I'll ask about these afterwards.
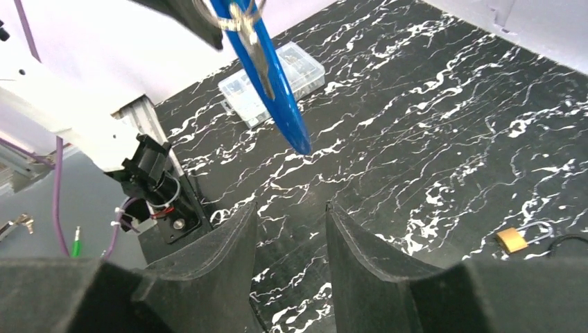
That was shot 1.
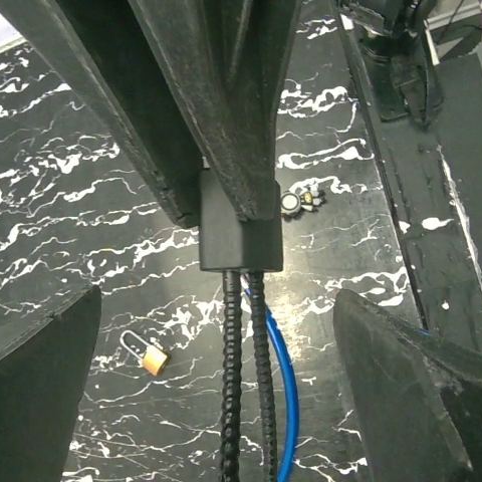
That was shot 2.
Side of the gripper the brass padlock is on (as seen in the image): left
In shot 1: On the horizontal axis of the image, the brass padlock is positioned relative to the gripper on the right.
